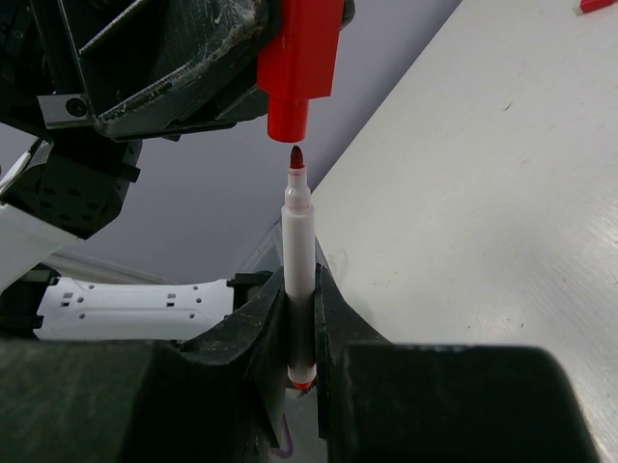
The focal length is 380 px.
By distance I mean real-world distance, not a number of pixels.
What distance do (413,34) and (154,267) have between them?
24.59 inches

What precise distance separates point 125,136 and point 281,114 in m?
0.08

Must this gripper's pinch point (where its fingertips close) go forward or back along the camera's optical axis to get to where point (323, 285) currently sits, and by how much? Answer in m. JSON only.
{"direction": "back", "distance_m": 0.032}

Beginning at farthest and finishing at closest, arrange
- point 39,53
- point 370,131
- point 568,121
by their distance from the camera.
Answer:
point 370,131
point 568,121
point 39,53

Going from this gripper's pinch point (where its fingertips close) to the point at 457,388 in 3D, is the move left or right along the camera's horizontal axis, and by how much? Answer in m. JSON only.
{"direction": "right", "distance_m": 0.017}

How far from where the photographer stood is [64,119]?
12.2 centimetres

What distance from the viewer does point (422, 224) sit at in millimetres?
459

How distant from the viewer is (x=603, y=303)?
0.29 meters

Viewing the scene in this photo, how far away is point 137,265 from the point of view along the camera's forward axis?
0.73 m

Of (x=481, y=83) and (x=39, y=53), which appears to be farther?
(x=481, y=83)

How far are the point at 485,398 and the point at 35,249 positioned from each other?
0.33m

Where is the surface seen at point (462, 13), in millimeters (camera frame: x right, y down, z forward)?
(210, -312, 544)

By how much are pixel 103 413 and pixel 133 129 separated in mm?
111

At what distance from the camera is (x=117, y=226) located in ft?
2.19

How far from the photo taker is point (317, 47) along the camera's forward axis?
74 mm

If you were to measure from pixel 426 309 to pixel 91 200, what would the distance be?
330mm

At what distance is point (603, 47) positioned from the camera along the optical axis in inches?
14.13

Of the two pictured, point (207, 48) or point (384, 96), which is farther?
point (384, 96)

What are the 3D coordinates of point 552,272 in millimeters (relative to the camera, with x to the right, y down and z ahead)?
(203, 37, 323)

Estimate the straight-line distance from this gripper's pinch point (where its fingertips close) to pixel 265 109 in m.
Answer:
0.07

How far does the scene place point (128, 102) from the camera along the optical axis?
0.337 feet

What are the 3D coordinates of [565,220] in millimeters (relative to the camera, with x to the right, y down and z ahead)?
(218, -8, 330)

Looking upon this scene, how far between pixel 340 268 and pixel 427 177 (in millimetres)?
177

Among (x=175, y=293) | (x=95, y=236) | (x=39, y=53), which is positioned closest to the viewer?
(x=39, y=53)

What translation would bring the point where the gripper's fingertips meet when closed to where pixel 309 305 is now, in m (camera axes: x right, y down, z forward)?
(0.003, 0.002, -0.048)

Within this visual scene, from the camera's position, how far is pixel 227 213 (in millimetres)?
711
